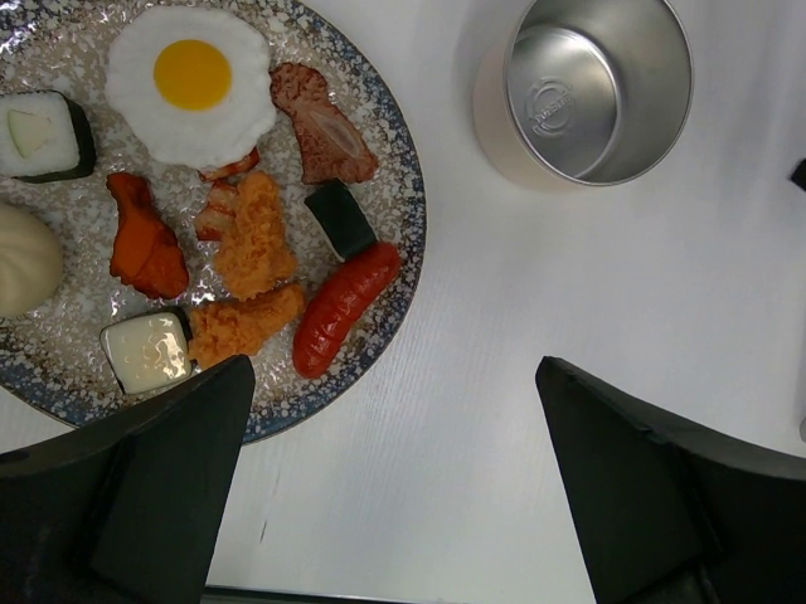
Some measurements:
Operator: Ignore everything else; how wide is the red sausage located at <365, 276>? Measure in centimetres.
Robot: about 2.7 cm
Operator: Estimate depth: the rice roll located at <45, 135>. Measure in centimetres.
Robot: about 24.7 cm
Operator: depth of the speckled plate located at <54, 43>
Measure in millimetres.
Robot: about 260 mm
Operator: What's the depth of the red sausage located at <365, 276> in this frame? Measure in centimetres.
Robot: about 28.4 cm
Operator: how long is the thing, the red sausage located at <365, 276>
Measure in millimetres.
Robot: about 91 mm
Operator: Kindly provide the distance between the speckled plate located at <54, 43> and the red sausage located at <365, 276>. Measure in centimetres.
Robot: about 20.8 cm
